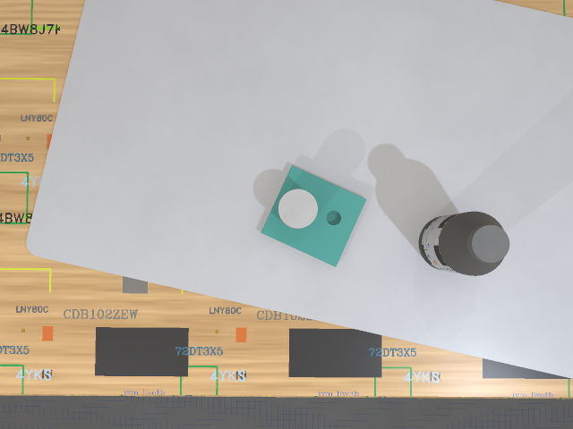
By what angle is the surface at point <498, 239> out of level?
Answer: About 0°.
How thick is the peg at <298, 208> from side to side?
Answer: About 0.037m.
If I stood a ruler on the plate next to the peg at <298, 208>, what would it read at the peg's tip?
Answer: About 0.032m.
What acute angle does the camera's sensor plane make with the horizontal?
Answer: About 2°.
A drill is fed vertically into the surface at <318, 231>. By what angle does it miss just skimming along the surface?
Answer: About 90°.
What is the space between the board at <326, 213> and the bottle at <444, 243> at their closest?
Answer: About 0.064m.
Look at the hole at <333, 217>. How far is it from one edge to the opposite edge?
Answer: About 0.015m.
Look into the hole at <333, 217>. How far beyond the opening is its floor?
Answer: About 0.008m.
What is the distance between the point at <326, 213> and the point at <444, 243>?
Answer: About 0.134m.
